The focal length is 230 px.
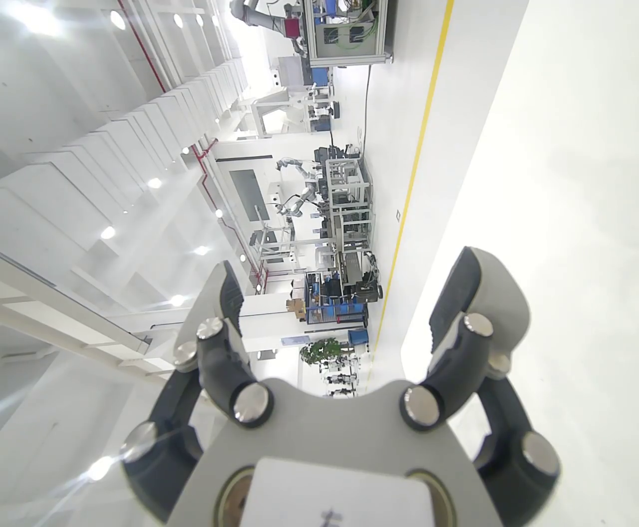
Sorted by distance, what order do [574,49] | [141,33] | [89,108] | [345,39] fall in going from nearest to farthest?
[574,49] → [345,39] → [89,108] → [141,33]

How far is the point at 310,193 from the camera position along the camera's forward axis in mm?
4209

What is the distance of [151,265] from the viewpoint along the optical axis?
14.453 feet

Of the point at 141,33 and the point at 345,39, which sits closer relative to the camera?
the point at 345,39

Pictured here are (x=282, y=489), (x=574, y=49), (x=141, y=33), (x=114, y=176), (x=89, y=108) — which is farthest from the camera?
(x=141, y=33)

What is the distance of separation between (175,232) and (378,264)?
4.54m

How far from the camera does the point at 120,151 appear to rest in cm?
329.1

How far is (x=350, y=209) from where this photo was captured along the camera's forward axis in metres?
4.35

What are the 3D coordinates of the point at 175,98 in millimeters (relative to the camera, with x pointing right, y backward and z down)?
(-3170, -4313, -2873)

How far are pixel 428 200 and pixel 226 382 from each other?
6.914ft

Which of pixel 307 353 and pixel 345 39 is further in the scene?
pixel 307 353

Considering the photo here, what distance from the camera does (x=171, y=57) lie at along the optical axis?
188.88 inches

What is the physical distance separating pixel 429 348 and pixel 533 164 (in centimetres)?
47.4

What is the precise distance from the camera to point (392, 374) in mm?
3773

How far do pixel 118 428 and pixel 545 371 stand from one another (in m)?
6.22

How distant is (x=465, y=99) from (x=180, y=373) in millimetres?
1776

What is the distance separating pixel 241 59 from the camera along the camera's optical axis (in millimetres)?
5842

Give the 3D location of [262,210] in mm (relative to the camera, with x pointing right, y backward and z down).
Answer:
(-2413, -7042, -1122)

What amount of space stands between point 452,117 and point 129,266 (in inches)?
190.23

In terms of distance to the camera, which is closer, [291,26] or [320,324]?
[291,26]

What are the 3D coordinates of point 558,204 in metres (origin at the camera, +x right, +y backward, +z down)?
(0.210, -0.213, -0.040)

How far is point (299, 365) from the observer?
703.6 centimetres

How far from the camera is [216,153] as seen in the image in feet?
21.05
